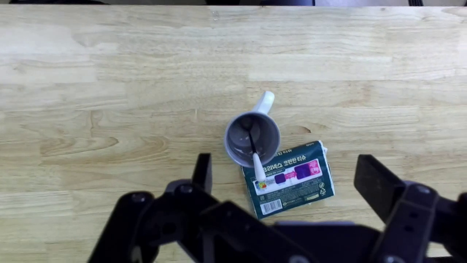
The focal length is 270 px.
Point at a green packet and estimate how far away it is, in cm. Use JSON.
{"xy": [291, 182], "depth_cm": 50.3}
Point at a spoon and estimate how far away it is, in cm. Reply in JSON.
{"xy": [258, 164], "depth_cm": 38.2}
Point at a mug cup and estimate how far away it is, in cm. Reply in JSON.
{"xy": [272, 140], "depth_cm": 42.0}
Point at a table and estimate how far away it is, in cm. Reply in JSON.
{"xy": [146, 91], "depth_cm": 50.0}
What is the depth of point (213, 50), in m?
0.499
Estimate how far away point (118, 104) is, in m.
0.499
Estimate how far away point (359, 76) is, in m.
0.521
